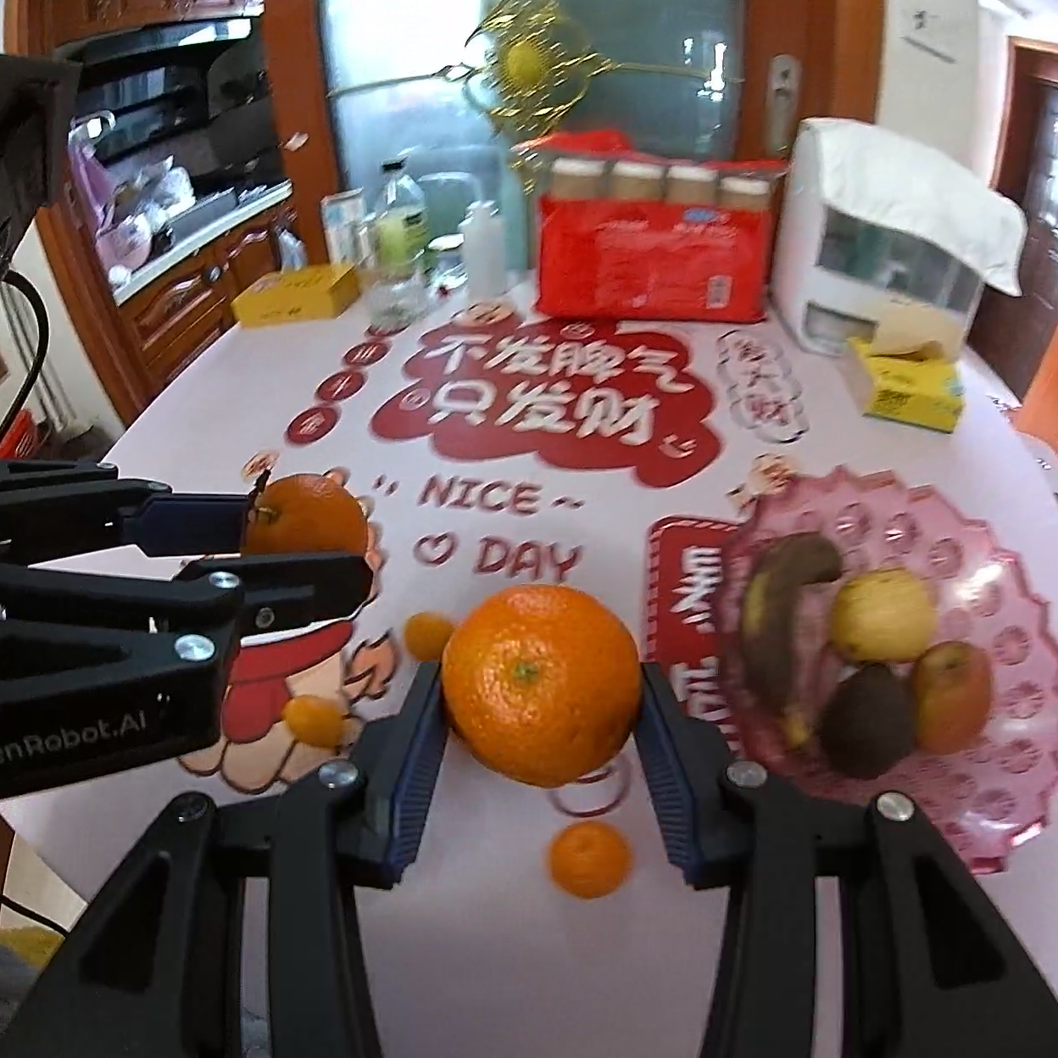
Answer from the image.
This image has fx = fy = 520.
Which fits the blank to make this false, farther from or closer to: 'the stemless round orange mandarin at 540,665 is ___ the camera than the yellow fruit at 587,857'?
farther from

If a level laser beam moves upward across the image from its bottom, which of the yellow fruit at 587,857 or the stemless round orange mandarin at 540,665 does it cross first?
the yellow fruit

